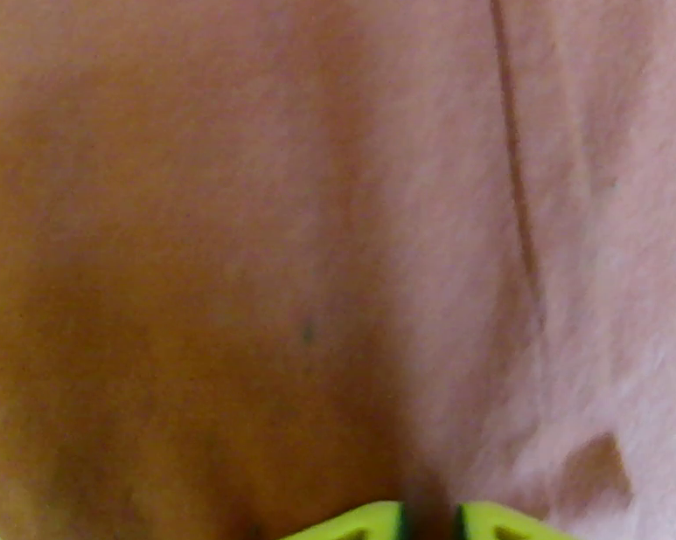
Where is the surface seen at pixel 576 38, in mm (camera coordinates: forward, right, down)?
(85, 39, -38)

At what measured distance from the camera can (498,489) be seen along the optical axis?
10.0 cm

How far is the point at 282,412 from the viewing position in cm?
8.3

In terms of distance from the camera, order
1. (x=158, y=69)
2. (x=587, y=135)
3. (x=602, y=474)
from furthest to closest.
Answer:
(x=602, y=474) > (x=587, y=135) > (x=158, y=69)

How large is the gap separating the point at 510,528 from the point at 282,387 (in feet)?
0.129

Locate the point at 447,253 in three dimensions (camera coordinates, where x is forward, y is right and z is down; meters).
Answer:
(0.086, 0.016, -0.002)

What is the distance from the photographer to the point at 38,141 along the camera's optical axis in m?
0.065

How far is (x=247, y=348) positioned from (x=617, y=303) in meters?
0.067

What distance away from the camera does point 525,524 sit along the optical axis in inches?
3.04

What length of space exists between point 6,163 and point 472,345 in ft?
0.241

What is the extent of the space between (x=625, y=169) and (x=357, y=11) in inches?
2.17

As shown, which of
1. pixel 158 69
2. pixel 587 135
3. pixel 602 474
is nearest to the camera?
pixel 158 69

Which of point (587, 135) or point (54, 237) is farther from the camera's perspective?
point (587, 135)

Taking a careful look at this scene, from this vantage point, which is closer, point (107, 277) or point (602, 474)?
point (107, 277)

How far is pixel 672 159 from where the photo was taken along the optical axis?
0.097 metres

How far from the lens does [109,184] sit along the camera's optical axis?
69 millimetres

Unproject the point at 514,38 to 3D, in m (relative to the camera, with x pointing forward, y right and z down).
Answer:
(0.081, 0.026, -0.035)

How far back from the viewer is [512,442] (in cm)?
9.9

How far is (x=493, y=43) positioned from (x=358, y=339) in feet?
0.157

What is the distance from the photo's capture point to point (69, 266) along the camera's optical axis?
0.070m

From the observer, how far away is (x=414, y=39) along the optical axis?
0.251ft

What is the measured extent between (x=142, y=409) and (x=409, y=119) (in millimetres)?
55
